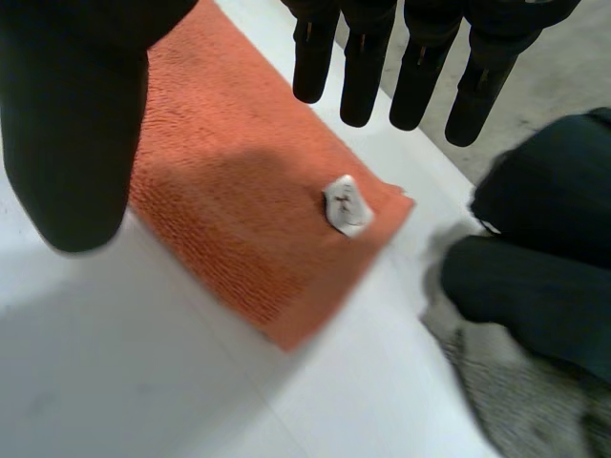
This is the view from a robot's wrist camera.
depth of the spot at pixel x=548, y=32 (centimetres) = 48.3
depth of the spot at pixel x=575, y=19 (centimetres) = 46.5
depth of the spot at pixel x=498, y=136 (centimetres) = 54.3
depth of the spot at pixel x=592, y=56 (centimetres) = 46.6
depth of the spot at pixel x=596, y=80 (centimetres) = 47.1
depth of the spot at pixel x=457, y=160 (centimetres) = 57.8
